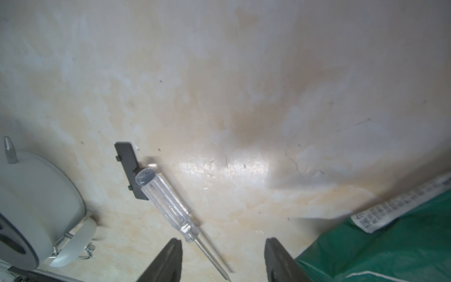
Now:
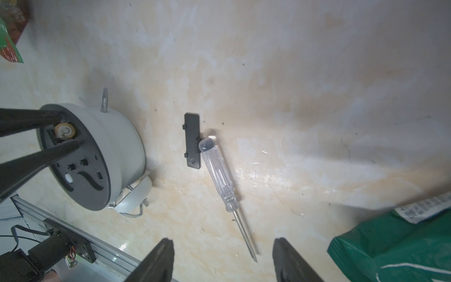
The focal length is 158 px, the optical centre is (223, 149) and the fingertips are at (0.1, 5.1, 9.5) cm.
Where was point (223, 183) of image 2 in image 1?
[177, 212]
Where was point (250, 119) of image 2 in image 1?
[186, 141]
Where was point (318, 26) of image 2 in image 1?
[232, 27]
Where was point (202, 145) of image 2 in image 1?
[139, 179]
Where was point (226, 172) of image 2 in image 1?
[178, 200]
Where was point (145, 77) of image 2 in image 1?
[56, 107]
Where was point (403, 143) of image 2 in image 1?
[348, 151]
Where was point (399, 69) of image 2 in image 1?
[329, 70]
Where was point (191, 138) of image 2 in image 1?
[128, 170]
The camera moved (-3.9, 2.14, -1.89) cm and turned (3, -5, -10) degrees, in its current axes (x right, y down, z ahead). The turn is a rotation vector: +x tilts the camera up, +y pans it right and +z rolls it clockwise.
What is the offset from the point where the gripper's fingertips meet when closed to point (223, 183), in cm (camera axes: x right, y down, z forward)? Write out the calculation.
Match in image 1: (177, 212)
Lens distortion: small
With the camera's turn undone = (177, 212) rotated by (-3, 5, 10) degrees = (180, 212)
Parallax in x = 180 − 223 = -43 px
Pixels from centre = 180 − 223 = -43 px
Depth = (focal length × move right − pixels from centre × move ahead) ÷ parallax = (158 × (-3.9) − (-43) × (-1.89)) ÷ (-43) = (-616.2 − 81.27) ÷ (-43) = -697.47 ÷ (-43) = 16.2 cm
Right of the camera ≈ 0.0 cm
Down from the camera ≈ 3.2 cm
From the fingertips = (right, down, depth) − fingertips = (0.0, 3.2, 16.2) − (0.1, 5.1, 9.5) = (-0.1, -1.9, 6.7) cm
Would closing now pinch that exact spot? no
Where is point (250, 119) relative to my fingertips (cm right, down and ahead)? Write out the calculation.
Match in image 1: (186, 141)
Lens distortion: small
With the camera's turn undone = (186, 141) rotated by (-3, 5, 10) degrees = (201, 144)
Parallax in x = 201 − 250 = -49 px
Pixels from centre = 201 − 223 = -22 px
Depth = (focal length × move right − pixels from centre × move ahead) ÷ parallax = (158 × (-3.9) − (-22) × (-1.89)) ÷ (-49) = (-616.2 − 41.58) ÷ (-49) = -657.78 ÷ (-49) = 13.4 cm
Right of the camera = (x − centre x) × depth ÷ focal length = (250 − 223) × 13.4 ÷ 158 = 2.3 cm
Down from the camera = (y − centre y) × depth ÷ focal length = (119 − 149) × 13.4 ÷ 158 = -2.5 cm
From the fingertips = (right, down, depth) − fingertips = (2.3, -2.5, 13.4) − (0.1, 5.1, 9.5) = (2.2, -7.6, 3.9) cm
Would closing now pinch that exact spot? no
